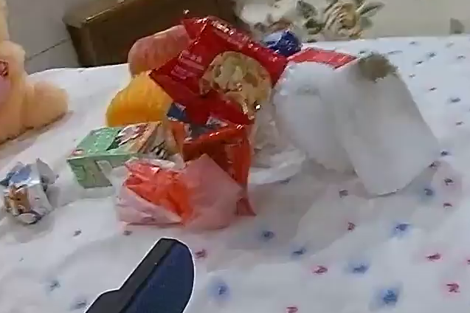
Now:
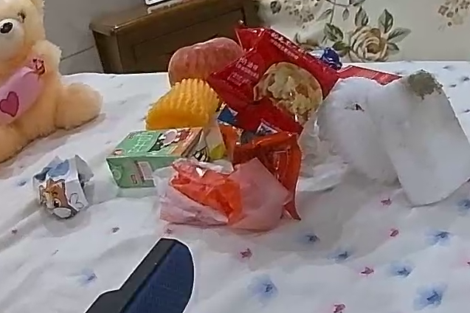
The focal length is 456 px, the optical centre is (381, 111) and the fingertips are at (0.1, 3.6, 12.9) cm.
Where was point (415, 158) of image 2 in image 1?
[369, 146]
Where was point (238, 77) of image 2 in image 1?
[182, 71]
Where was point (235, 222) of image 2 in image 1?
[189, 221]
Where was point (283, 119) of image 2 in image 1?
[232, 111]
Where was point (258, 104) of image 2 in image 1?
[205, 97]
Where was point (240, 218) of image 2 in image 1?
[193, 216]
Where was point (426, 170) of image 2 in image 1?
[381, 159]
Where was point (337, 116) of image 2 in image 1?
[288, 104]
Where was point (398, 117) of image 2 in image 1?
[349, 104]
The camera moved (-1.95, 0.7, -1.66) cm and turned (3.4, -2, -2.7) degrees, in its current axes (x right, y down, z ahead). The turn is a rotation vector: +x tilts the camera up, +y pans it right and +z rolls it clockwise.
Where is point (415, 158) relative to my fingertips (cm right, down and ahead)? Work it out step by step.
Match in image 1: (369, 146)
Lens distortion: small
With the camera's turn undone = (369, 146) rotated by (-3.4, 2, 2.7) degrees = (383, 173)
Disparity in x = 383 - 415 = -32 px
Pixels from centre = 383 - 381 = 2 px
Depth = (focal length * move right - pixels from centre * move ahead) / disparity = (456 * (-1.95) - 2 * (-1.66)) / (-32) = (-889.2 - (-3.32)) / (-32) = -885.88 / (-32) = 27.7 cm
Right of the camera = (x - centre x) * depth / focal length = (415 - 381) * 27.7 / 456 = 2.1 cm
Down from the camera = (y - centre y) * depth / focal length = (158 - 111) * 27.7 / 456 = 2.9 cm
Offset = (right, down, depth) - fingertips = (2.1, 2.9, 27.7) - (0.1, 3.6, 12.9) = (2.0, -0.7, 14.8) cm
Would closing now pinch that exact spot? no
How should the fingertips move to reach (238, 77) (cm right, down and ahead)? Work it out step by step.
Match in image 1: (182, 71)
Lens distortion: too large to triangulate
Estimated depth: about 29.1 cm
Right of the camera: about -9.5 cm
Down from the camera: about -2.2 cm
Offset = (right, down, depth) - fingertips = (-9.5, -2.2, 29.1) - (0.1, 3.6, 12.9) = (-9.6, -5.8, 16.2) cm
Would closing now pinch that exact spot? no
